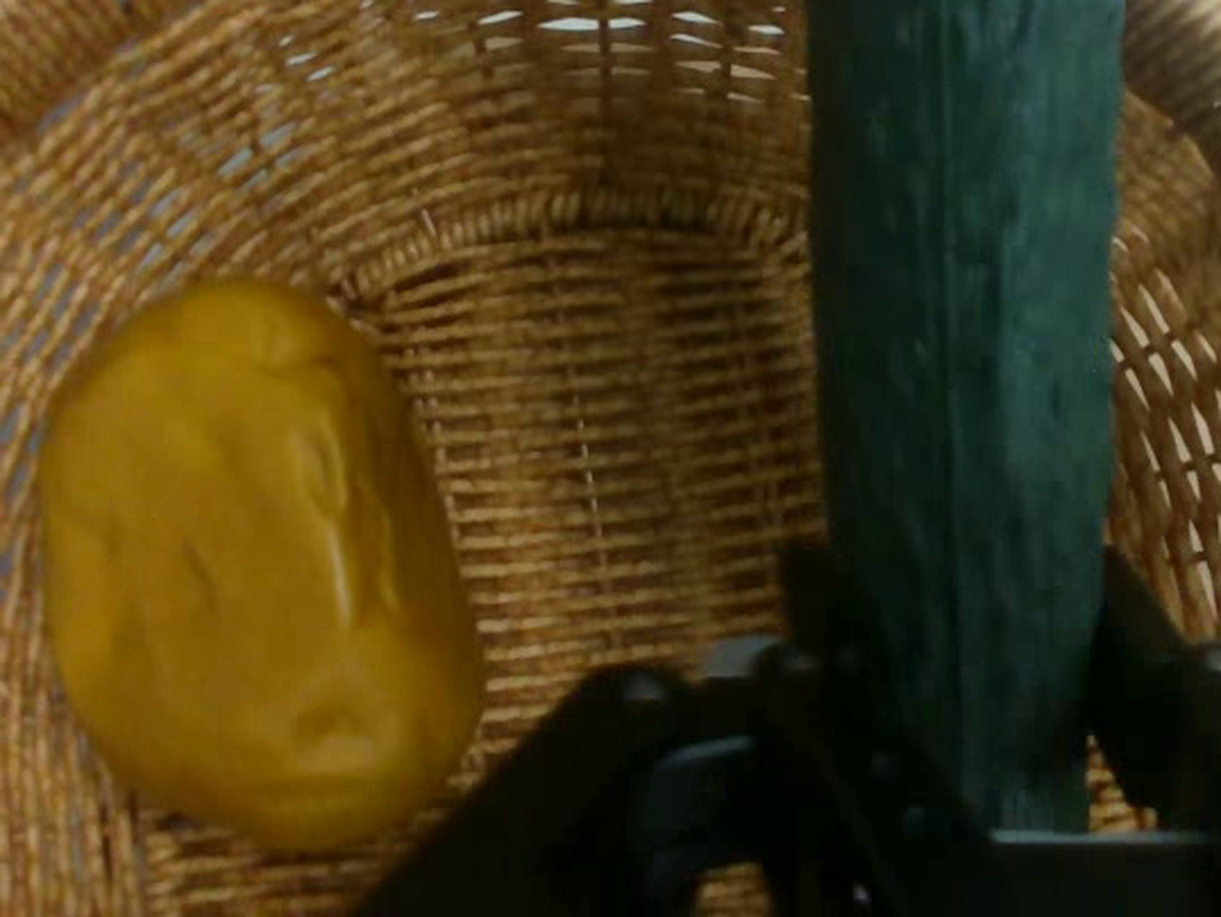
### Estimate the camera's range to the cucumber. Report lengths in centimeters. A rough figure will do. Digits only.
13

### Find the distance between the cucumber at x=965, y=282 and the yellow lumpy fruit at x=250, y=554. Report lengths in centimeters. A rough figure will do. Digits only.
12

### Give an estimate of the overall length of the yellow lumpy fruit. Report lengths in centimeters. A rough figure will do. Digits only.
9

